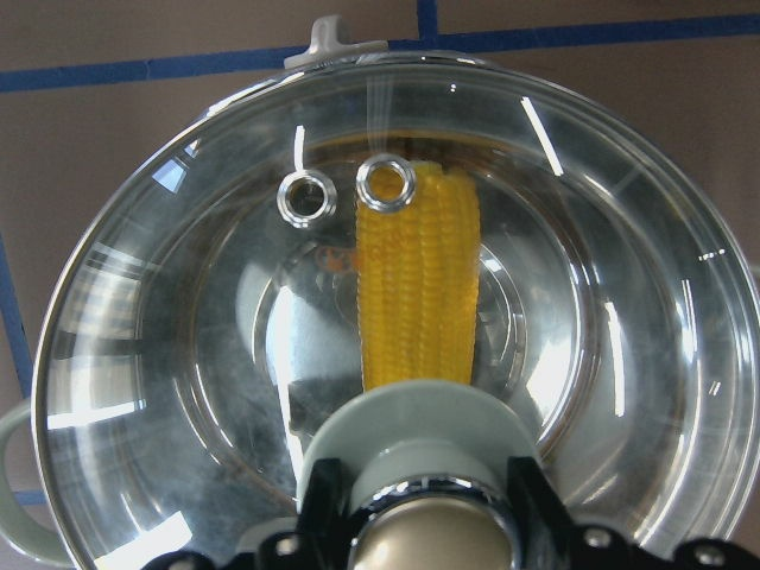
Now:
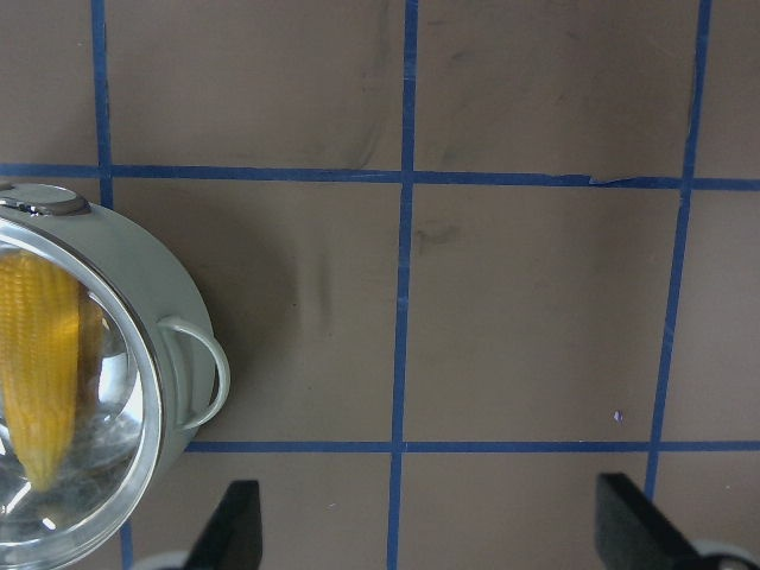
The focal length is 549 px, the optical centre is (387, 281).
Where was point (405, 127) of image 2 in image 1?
out of view
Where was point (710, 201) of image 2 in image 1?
out of view
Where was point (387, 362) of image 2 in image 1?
out of view
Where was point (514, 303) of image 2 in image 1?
out of view
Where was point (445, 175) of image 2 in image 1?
out of view
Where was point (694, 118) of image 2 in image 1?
out of view
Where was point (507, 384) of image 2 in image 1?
out of view
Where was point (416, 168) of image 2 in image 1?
out of view
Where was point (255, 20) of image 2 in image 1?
out of view
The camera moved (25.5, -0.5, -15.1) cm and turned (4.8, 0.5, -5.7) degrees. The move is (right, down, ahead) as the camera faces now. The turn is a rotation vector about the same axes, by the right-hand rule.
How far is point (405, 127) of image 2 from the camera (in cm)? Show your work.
Match in image 1: out of view, so can't triangulate
Depth ≈ 44.3 cm
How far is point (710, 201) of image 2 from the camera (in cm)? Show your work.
Match in image 1: out of view, so can't triangulate
Depth ≈ 46.5 cm
